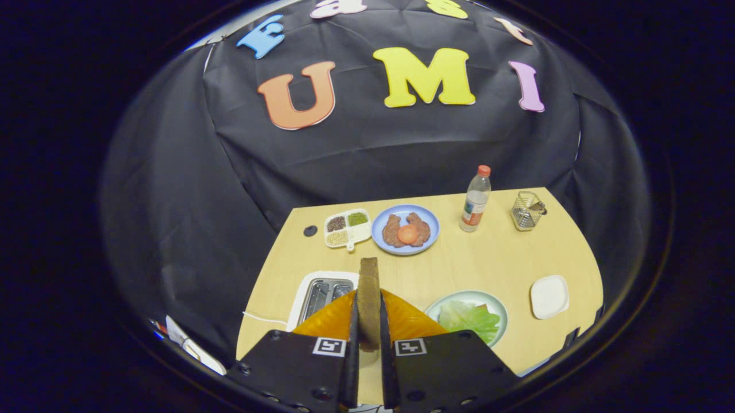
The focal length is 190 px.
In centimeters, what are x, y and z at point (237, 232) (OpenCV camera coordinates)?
(-63.8, 11.7, 69.2)

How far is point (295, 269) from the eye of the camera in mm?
498

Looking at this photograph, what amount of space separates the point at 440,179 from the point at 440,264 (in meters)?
0.466

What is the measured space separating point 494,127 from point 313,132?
753 millimetres

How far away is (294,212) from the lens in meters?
0.756

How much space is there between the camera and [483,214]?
586 mm

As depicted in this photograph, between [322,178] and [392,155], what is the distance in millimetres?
318

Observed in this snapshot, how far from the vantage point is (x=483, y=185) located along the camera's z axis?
41.0 centimetres

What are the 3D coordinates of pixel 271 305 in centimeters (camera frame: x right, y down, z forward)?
(-27.9, 30.1, 38.6)

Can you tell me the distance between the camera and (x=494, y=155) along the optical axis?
0.663 metres

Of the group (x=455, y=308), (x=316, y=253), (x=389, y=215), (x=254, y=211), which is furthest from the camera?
(x=254, y=211)

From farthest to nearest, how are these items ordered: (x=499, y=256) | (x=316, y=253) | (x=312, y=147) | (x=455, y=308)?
1. (x=312, y=147)
2. (x=316, y=253)
3. (x=499, y=256)
4. (x=455, y=308)

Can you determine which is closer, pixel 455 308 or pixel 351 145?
pixel 455 308

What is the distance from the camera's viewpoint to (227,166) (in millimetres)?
632

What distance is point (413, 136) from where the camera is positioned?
662 millimetres

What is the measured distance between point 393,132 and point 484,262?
609mm

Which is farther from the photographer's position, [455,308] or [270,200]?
[270,200]

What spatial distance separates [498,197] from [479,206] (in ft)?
0.992

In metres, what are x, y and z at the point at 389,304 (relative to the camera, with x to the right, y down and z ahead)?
(0.011, 0.075, 0.113)

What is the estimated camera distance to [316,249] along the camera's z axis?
56.5 centimetres

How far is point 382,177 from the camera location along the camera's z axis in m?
0.781

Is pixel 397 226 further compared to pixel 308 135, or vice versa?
pixel 308 135

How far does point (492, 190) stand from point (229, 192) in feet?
4.161
